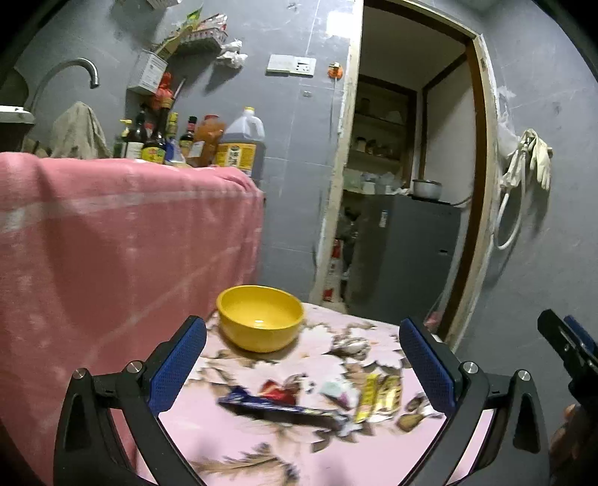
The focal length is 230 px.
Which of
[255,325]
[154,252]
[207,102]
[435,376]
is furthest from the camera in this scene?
[207,102]

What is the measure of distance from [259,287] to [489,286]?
1013 mm

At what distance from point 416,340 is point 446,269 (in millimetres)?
1362

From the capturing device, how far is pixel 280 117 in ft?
2.22

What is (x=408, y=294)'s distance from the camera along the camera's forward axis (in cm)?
119.1

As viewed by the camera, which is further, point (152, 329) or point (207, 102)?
point (207, 102)

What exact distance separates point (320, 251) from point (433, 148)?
1496 mm

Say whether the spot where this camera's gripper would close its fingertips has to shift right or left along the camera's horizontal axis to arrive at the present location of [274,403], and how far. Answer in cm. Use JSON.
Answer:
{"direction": "left", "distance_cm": 2.7}

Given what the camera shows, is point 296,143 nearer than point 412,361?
No

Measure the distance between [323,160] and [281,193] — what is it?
17.8 cm

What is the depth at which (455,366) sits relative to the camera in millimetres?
62

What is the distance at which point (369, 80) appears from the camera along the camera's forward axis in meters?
1.68

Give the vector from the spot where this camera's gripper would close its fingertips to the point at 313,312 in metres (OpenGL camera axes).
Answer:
(0.025, -0.083, -0.305)

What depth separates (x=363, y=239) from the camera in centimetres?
146.1

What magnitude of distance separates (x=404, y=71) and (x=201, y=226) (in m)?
2.22

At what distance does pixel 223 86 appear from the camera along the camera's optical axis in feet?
2.12

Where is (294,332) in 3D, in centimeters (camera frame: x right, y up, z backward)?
(-0.9, -11.6, -31.9)

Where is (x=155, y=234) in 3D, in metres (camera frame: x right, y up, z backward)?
(-0.130, 0.016, -0.176)

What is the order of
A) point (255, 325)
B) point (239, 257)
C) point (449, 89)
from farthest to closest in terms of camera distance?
point (449, 89)
point (239, 257)
point (255, 325)

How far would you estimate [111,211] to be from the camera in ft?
0.37

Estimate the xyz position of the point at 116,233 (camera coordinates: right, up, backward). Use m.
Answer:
(-0.129, 0.013, -0.122)

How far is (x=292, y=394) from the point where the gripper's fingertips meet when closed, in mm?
157

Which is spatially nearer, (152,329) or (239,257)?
(152,329)

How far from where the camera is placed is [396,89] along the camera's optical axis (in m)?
1.67

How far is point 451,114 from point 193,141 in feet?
5.53

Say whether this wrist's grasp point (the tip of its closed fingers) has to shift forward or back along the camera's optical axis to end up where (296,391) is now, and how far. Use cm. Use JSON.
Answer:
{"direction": "forward", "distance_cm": 9.2}

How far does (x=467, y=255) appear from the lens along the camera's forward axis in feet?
2.82
